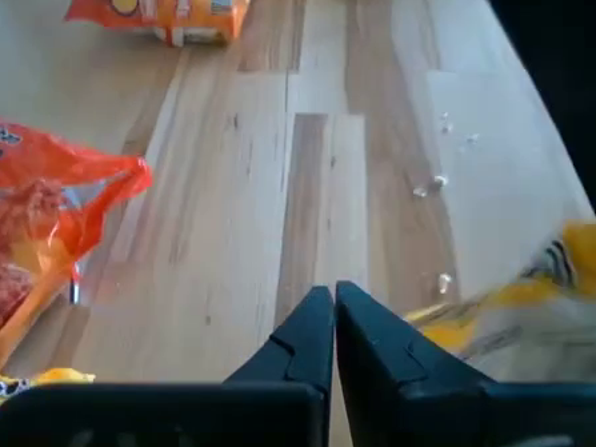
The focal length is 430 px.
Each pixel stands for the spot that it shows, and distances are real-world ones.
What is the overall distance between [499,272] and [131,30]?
0.941 ft

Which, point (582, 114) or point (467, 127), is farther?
point (467, 127)

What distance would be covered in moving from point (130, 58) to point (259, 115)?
0.385 ft

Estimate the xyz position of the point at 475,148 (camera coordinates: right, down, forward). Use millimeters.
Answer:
(107, -45, 261)

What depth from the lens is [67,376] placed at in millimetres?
179

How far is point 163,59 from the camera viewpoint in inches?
12.33

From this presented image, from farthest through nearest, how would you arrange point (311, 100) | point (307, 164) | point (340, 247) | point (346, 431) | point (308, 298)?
point (311, 100) > point (307, 164) > point (340, 247) > point (346, 431) > point (308, 298)

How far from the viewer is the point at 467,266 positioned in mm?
216

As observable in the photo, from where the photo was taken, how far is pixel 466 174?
0.818 ft

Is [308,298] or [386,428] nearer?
[386,428]

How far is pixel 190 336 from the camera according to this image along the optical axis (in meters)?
0.197

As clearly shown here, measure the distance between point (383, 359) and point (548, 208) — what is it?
0.694 ft

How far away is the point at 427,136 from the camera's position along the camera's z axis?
0.873 ft

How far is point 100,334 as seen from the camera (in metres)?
0.198

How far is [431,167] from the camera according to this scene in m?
0.252

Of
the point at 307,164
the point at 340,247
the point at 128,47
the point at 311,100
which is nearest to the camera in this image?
the point at 340,247

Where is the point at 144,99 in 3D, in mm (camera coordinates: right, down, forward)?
(-103, -84, 289)

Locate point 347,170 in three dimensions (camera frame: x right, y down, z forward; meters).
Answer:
(0.029, -0.031, 0.252)

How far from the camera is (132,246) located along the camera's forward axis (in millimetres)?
225

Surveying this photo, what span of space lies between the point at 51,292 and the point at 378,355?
17.7 centimetres

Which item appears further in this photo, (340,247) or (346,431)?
(340,247)

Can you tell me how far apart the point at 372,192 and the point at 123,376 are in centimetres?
15.6

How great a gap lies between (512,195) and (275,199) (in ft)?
0.433
